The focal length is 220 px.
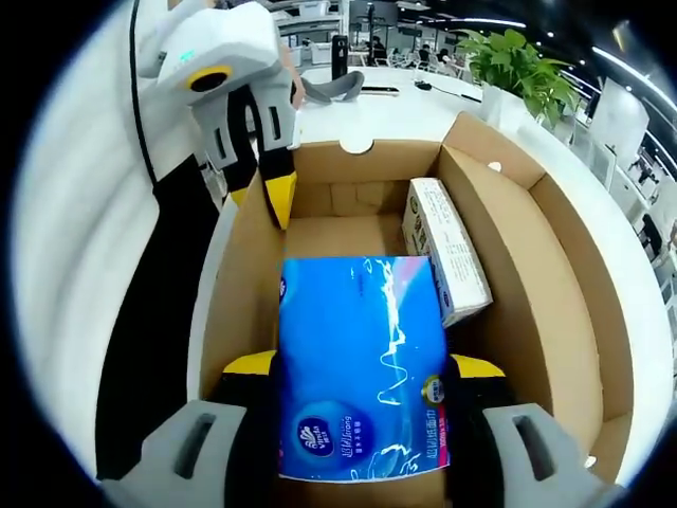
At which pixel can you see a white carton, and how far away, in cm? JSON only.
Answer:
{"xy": [446, 252], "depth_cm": 13.1}

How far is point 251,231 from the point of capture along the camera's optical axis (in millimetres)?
134

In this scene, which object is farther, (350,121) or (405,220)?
(350,121)

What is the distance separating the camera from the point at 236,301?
10.8 cm

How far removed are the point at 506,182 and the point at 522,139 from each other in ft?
1.770

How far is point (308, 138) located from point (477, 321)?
1.252ft

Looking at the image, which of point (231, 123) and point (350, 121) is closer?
point (231, 123)

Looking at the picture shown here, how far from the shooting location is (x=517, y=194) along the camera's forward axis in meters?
0.178

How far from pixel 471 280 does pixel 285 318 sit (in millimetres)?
109

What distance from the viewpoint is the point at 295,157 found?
0.547 feet

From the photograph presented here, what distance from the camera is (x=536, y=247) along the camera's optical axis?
129 millimetres

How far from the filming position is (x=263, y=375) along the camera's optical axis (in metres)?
0.078

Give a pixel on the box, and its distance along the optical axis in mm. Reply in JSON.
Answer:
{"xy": [529, 275], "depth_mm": 99}

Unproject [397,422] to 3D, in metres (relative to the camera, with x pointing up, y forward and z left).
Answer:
(-0.076, 0.083, -0.019)

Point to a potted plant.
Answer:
(524,68)

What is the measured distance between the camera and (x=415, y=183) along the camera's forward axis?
0.556ft

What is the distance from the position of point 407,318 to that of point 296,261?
7.5 centimetres

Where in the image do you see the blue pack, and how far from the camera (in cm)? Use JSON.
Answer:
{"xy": [360, 349], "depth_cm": 10.5}

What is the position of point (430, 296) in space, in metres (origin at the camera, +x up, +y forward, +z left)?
(-0.022, 0.125, -0.043)

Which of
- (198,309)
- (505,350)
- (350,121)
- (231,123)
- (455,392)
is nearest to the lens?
(455,392)

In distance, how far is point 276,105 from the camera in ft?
0.396
